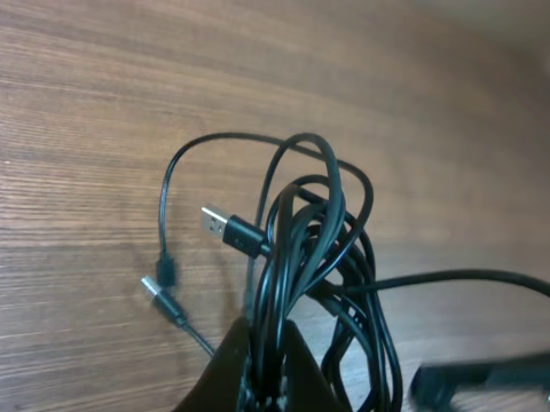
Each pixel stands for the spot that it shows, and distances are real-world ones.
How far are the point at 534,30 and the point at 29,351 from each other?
879mm

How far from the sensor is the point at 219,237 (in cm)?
25.1

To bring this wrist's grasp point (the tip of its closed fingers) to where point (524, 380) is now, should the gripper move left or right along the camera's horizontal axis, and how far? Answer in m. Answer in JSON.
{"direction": "right", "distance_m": 0.095}

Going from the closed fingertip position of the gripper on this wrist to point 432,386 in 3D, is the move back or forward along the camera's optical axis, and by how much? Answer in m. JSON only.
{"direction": "forward", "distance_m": 0.042}

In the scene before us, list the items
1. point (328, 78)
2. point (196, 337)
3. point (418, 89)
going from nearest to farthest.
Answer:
point (196, 337) → point (328, 78) → point (418, 89)

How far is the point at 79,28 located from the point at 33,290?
18.9 cm

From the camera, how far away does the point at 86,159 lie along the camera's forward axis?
0.746 ft

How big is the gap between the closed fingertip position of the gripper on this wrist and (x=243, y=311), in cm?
14.5

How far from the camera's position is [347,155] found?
350mm

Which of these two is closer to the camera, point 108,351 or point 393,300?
point 108,351

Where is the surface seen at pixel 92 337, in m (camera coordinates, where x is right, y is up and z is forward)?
(-0.096, -0.069, 0.191)

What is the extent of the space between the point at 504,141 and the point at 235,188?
44.3 centimetres

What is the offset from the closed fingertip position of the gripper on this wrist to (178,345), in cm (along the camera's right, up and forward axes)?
(-5.2, -4.5, 11.5)

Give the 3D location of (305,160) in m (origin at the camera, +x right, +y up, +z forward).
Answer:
(0.026, 0.039, 0.320)

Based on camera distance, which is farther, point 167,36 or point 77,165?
point 167,36

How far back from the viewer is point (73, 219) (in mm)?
210

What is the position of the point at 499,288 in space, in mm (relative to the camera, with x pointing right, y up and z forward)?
(227, -84, 379)

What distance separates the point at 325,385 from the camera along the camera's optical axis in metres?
0.062

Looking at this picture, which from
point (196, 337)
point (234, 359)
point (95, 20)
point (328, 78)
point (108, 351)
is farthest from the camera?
point (328, 78)

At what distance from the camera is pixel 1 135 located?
0.209m

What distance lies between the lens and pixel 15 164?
0.206m

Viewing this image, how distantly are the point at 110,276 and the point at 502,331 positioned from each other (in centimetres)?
35.2

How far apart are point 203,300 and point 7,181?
129mm

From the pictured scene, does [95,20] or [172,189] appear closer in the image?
[172,189]

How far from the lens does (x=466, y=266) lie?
0.369 m

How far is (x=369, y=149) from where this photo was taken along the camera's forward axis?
36.9 centimetres

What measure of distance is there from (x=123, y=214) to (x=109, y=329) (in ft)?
0.221
